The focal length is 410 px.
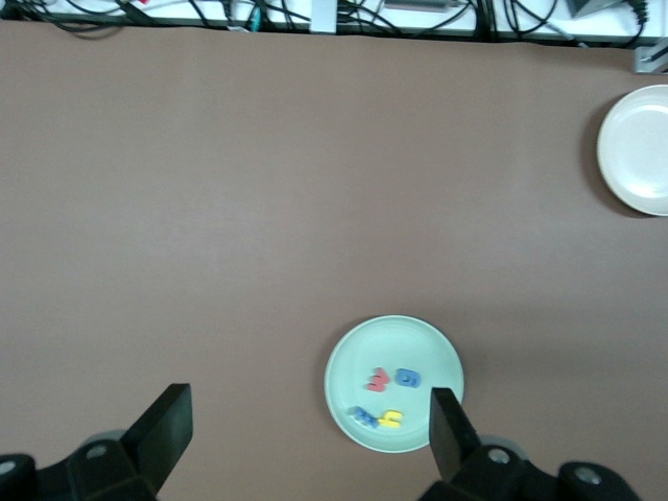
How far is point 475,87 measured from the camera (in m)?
0.62

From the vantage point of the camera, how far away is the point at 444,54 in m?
0.62

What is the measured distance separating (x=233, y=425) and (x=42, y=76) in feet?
1.96

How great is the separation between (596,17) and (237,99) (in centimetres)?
56.9

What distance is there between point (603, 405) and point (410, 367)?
30.7 centimetres

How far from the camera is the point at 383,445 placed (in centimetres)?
58.3

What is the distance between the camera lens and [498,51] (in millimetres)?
625

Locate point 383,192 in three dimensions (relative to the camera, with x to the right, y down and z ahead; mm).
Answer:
(70, -95, 614)

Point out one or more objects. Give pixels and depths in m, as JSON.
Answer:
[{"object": "green plate", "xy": [418, 346], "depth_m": 0.603}]

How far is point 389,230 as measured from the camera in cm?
61.3

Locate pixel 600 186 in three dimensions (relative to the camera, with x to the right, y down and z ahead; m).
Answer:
(0.409, -0.107, 0.623)

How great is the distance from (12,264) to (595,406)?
2.976 feet

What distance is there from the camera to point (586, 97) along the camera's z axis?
24.68 inches

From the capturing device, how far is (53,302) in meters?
0.60

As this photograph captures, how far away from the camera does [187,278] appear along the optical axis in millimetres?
604
